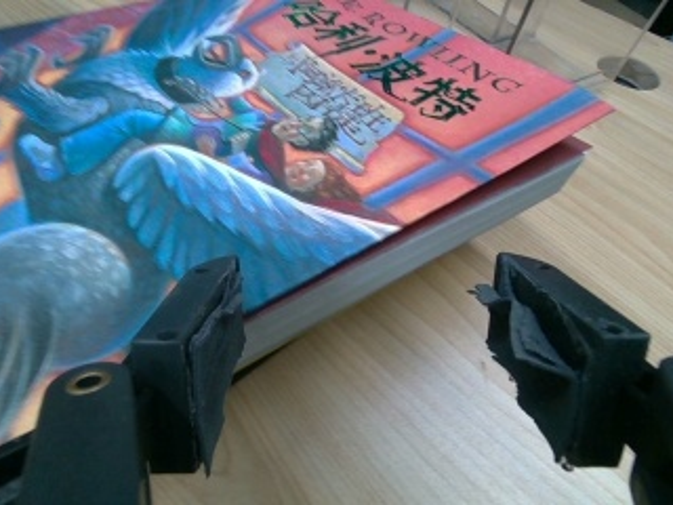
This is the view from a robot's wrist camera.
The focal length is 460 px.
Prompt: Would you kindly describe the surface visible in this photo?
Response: It is a light surface with a wood-grain look.

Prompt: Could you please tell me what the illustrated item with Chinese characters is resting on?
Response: On a wooden-looking surface.

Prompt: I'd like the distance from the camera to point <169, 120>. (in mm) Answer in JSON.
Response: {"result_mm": 151}

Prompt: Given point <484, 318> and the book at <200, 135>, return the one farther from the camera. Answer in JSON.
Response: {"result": "point <484, 318>"}

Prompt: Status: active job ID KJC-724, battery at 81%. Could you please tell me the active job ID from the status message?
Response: The active job ID is KJC-724.

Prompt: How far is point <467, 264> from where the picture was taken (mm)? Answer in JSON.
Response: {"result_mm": 223}

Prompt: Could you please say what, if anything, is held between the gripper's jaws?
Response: Nothing; the jaws are open.

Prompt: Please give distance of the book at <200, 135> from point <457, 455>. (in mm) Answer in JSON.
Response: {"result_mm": 144}

